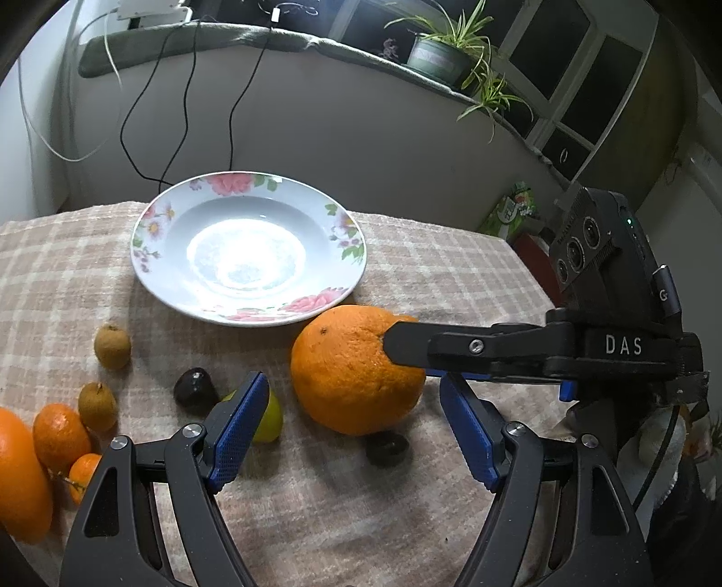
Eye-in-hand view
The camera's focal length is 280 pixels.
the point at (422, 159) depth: 58.5 centimeters
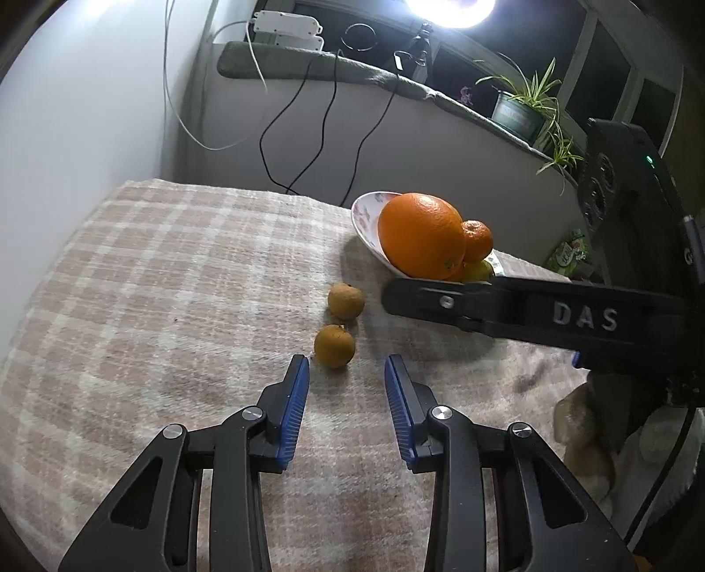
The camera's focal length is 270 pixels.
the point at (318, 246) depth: 24.5 centimeters
